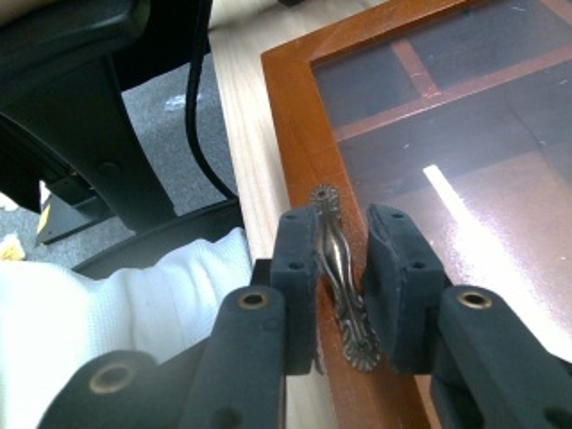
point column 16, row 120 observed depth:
34.2 centimetres
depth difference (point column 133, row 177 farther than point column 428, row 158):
24.5 centimetres
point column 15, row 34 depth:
29.5 centimetres
